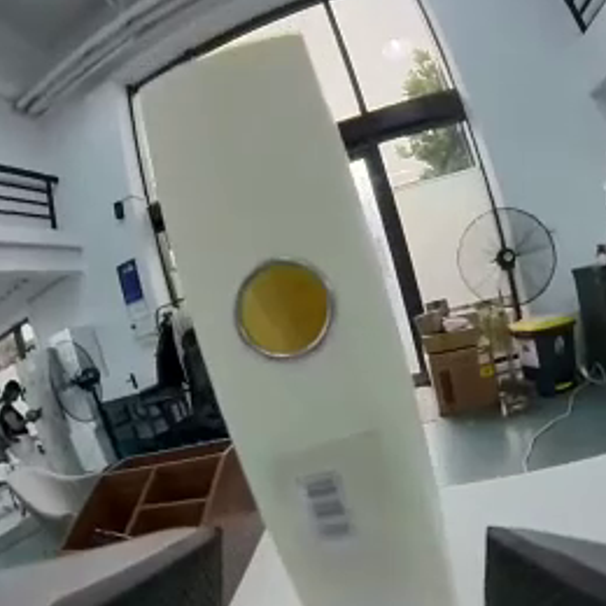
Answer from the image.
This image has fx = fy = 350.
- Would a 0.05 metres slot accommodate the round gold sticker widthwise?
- yes
